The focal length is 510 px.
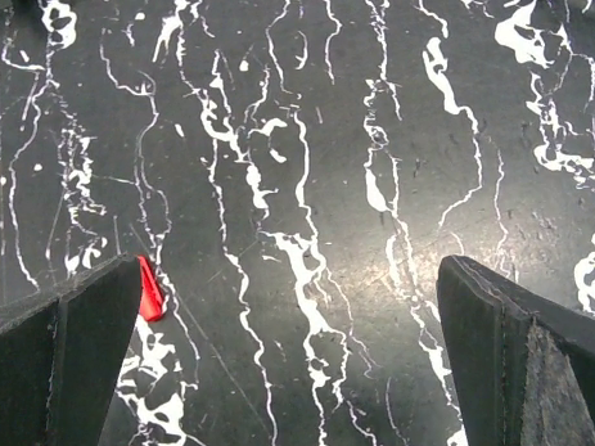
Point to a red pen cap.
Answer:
(148, 288)

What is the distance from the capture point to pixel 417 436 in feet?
0.87

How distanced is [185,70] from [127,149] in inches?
2.57

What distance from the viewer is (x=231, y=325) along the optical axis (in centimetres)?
29.6

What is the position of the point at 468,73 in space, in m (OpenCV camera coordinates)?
(0.103, -0.090, 0.299)

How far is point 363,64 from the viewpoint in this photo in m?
0.31

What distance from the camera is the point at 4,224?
34.0cm

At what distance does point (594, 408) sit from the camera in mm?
69

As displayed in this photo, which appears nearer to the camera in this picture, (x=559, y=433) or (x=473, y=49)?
(x=559, y=433)

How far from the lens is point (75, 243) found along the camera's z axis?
1.072 ft

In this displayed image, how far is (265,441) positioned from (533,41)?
0.28m

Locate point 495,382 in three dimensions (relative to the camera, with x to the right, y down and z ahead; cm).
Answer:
(4.1, 3.3, 10.4)

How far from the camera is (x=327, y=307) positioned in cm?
28.7

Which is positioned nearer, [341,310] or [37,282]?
[341,310]

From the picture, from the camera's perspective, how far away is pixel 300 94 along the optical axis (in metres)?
0.32

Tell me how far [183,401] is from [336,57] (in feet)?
0.74

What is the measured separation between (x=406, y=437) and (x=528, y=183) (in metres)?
0.15

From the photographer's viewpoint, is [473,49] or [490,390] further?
[473,49]
